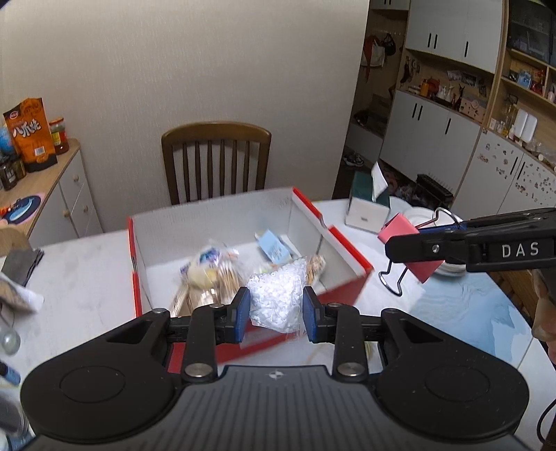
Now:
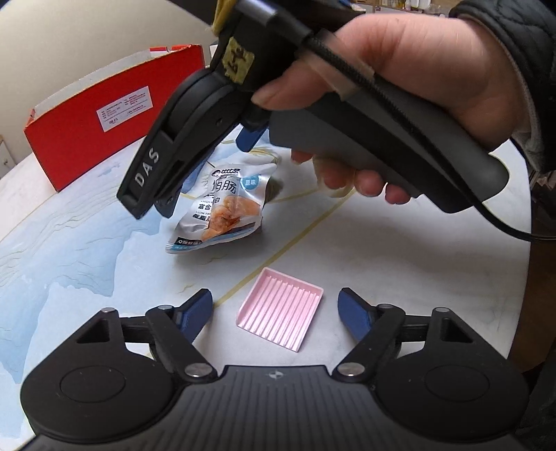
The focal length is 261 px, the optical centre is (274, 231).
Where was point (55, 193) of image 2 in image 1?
hidden
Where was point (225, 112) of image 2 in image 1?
out of view
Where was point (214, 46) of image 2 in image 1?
[358, 200]
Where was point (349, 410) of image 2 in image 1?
on the gripper
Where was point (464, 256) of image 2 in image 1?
out of view
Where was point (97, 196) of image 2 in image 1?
hidden
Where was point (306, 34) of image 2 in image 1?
moved
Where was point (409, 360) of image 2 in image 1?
on the gripper
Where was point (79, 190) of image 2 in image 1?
hidden
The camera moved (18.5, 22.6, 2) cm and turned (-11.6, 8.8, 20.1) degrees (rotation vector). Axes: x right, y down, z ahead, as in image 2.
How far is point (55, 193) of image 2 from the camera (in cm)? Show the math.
In image 1: hidden, so can't triangulate
Depth by eye ≈ 26.6 cm
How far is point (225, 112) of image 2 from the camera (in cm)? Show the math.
In image 1: out of view, so can't triangulate
Depth by eye ≈ 10.6 cm
